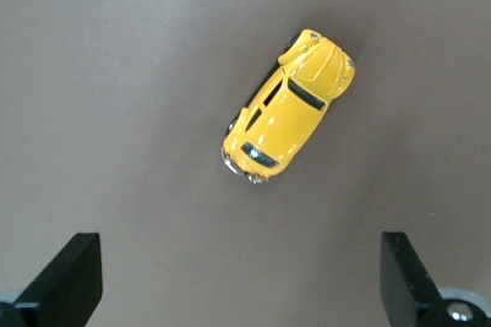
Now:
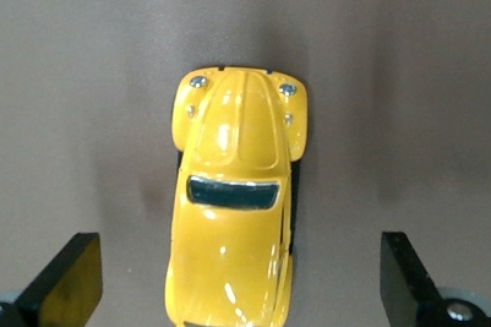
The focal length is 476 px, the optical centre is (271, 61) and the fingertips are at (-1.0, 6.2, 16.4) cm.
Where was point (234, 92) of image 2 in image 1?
[328, 52]
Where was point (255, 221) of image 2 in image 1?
[309, 113]
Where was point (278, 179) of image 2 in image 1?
[326, 101]
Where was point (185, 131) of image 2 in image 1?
[295, 56]
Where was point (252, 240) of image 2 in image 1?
[303, 121]
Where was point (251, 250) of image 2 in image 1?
[300, 126]
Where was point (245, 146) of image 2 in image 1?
[320, 78]
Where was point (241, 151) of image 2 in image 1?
[318, 79]
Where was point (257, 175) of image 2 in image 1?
[318, 94]
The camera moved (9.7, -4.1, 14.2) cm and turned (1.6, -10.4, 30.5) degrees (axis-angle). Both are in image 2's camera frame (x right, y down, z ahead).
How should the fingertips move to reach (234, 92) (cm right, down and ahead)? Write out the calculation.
In image 1: (328, 52)
Lens distortion: small
With the camera's turn undone = (328, 52) rotated by (-1.6, 10.4, -30.5) degrees = (405, 13)
Disparity in x = 405 - 234 = 171 px
Pixels from centre = 405 - 271 = 134 px
Depth = (focal length * move right - pixels from centre * move ahead) / disparity = (476 * 9.7 - 134 * 14.2) / 171 = (4617.2 - 1902.8) / 171 = 2714.4 / 171 = 15.9 cm
Right of the camera = (x - centre x) * depth / focal length = (234 - 271) * 15.9 / 476 = -1.2 cm
Down from the camera = (y - centre y) * depth / focal length = (92 - 61) * 15.9 / 476 = 1.0 cm
Offset = (right, down, depth) - fingertips = (-1.2, 1.0, 15.9) - (-1.0, 6.2, 16.4) = (-0.2, -5.2, -0.5) cm
Between the fingers? no
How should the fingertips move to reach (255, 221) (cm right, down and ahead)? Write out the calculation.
In image 1: (309, 113)
Lens distortion: small
With the camera's turn undone = (309, 113) rotated by (-1.6, 10.4, -30.5) degrees = (420, 77)
Disparity in x = 420 - 255 = 165 px
Pixels from centre = 420 - 271 = 149 px
Depth = (focal length * move right - pixels from centre * move ahead) / disparity = (476 * 9.7 - 149 * 14.2) / 165 = (4617.2 - 2115.8) / 165 = 2501.4 / 165 = 15.2 cm
Right of the camera = (x - centre x) * depth / focal length = (255 - 271) * 15.2 / 476 = -0.5 cm
Down from the camera = (y - centre y) * depth / focal length = (221 - 61) * 15.2 / 476 = 5.1 cm
Offset = (right, down, depth) - fingertips = (-0.5, 5.1, 15.2) - (-1.0, 6.2, 16.4) = (0.5, -1.1, -1.2) cm
Between the fingers? maybe
